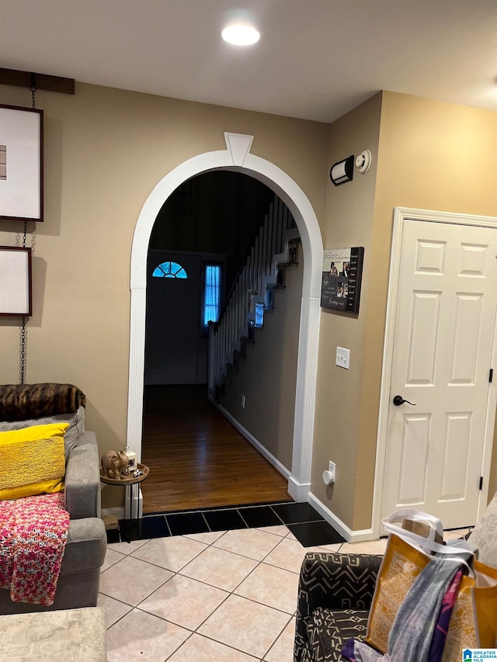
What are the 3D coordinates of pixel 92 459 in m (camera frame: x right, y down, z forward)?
(-0.81, 0.66, 2.59)

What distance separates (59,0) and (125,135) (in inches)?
40.4

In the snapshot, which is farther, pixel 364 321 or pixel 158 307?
pixel 158 307

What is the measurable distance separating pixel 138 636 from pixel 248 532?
109 centimetres

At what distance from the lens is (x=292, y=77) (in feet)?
8.98

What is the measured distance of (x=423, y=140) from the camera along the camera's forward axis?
3.00 meters

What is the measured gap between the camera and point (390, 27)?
2.16 metres

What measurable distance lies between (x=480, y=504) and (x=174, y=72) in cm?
331

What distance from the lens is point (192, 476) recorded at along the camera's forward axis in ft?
13.3

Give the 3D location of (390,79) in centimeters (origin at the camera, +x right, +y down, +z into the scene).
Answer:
(77, -137, 272)

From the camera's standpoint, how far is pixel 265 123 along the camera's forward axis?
3.37 meters

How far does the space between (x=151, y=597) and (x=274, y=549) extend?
818mm

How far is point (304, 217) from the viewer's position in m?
3.49

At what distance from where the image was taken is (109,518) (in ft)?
10.3

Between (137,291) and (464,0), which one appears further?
(137,291)

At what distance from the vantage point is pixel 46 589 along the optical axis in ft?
6.90

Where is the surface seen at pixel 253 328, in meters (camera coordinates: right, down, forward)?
(0.05, -0.02, 5.03)

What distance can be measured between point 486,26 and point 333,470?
2.57 m

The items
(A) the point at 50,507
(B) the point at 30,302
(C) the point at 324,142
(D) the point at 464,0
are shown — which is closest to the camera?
(D) the point at 464,0

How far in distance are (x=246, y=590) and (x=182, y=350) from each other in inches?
195

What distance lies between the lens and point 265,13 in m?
2.09

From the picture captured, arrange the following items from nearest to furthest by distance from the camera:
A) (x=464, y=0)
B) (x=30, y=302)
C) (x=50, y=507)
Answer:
(x=464, y=0) < (x=50, y=507) < (x=30, y=302)

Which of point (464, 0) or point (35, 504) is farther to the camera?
point (35, 504)
